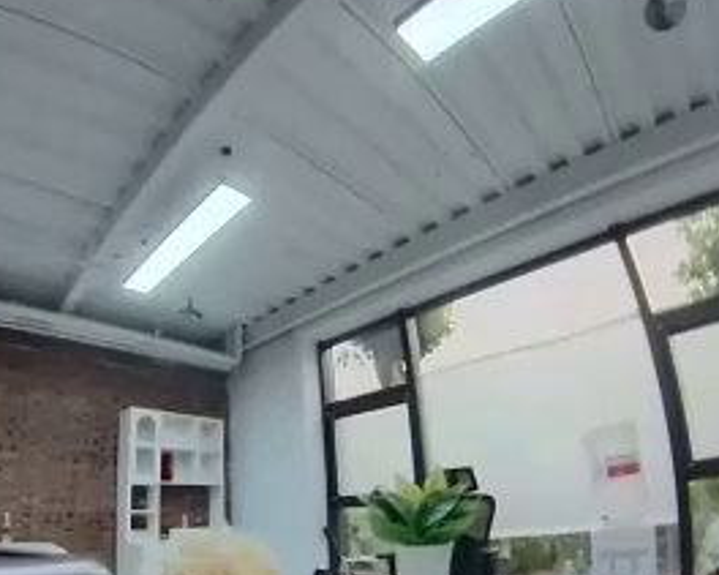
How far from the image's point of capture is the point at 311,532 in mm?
3030

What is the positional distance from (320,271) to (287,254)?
391 mm

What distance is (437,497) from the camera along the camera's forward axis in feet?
1.695

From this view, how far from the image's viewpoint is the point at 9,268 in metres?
2.534

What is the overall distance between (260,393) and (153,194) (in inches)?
95.29

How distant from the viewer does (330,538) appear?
3118 mm

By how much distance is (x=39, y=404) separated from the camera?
259.4 cm

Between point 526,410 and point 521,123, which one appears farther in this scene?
point 526,410

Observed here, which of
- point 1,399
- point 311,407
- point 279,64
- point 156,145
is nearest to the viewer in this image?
point 279,64

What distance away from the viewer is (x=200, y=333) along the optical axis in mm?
4149

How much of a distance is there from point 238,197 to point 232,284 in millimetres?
1577

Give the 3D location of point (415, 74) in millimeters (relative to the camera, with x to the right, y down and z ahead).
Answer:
(301, -1031, 2062)

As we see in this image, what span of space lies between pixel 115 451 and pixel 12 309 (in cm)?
154.0

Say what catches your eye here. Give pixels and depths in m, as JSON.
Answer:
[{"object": "plant", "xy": [420, 513], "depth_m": 0.496}]

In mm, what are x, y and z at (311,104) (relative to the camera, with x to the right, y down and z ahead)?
(-204, -925, 2103)

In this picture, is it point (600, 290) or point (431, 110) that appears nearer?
point (431, 110)

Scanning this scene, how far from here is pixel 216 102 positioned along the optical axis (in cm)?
172.1

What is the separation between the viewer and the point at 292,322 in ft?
12.567
